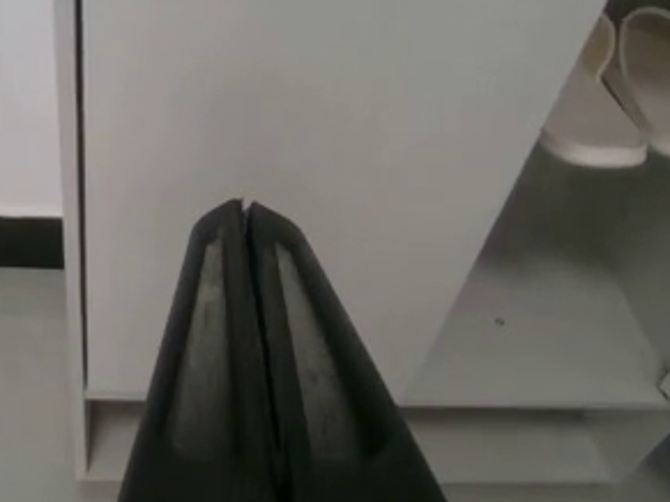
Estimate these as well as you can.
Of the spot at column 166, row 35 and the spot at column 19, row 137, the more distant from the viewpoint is the spot at column 19, row 137.
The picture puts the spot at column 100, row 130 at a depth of 277 millimeters.
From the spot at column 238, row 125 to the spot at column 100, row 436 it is 287 millimeters.
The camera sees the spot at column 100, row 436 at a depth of 486 millimeters.
